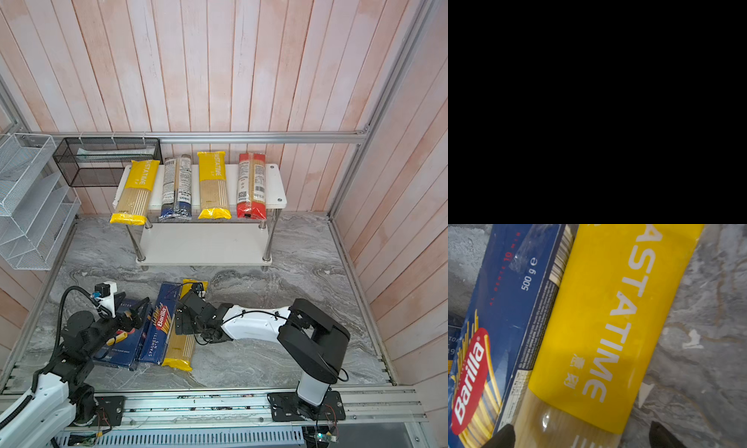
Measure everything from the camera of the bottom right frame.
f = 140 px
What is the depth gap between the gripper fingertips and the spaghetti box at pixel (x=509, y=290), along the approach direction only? around 0.051 m
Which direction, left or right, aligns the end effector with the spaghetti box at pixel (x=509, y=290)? left
